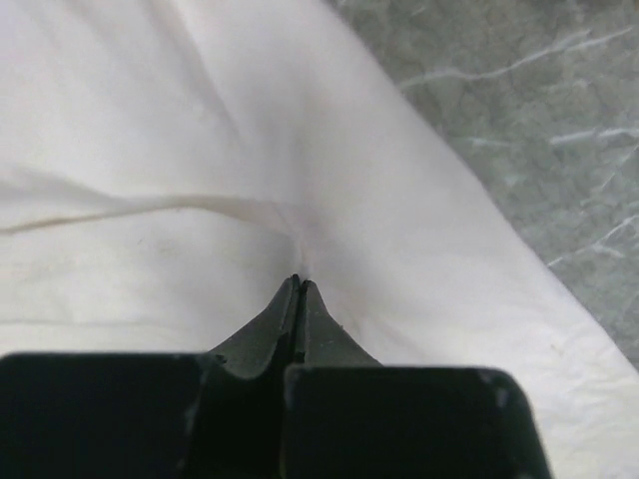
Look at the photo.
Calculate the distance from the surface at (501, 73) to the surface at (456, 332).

5.7 inches

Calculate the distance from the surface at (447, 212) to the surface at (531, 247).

2.8 inches

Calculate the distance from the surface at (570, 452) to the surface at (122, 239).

15.4 inches

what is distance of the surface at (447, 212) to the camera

7.7 inches

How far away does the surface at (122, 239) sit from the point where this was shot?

6.7 inches

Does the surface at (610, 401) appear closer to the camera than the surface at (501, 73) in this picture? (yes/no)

No

